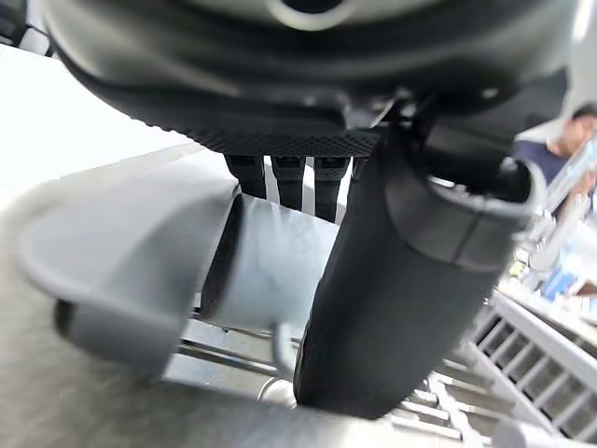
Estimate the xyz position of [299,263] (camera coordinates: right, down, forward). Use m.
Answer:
(-0.004, 0.010, 0.107)

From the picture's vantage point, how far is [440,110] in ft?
0.156

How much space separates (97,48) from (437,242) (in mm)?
63

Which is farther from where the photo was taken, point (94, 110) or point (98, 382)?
point (94, 110)

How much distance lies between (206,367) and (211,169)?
8.2cm

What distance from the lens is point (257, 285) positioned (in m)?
0.106

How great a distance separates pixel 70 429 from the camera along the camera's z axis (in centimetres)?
3.6

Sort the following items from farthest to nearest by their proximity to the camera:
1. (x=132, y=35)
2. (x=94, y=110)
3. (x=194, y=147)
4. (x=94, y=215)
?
(x=94, y=110) → (x=194, y=147) → (x=94, y=215) → (x=132, y=35)

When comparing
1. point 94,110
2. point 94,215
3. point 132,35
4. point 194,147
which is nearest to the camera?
point 132,35

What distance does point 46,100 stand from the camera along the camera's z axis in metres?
0.138

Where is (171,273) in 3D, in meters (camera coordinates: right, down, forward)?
(-0.032, 0.008, 0.063)

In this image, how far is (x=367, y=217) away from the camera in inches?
2.13

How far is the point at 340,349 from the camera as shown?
6.4cm

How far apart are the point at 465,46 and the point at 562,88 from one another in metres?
0.020

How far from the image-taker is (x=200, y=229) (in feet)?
0.266

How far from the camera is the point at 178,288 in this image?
0.060 m

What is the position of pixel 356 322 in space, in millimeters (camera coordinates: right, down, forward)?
(10, 18, 60)

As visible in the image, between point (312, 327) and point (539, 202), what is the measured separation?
0.054 meters

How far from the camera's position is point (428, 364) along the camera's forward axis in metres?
0.062

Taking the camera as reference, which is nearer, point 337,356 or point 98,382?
point 98,382

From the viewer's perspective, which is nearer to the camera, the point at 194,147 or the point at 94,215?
the point at 94,215

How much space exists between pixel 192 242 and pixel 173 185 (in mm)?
30
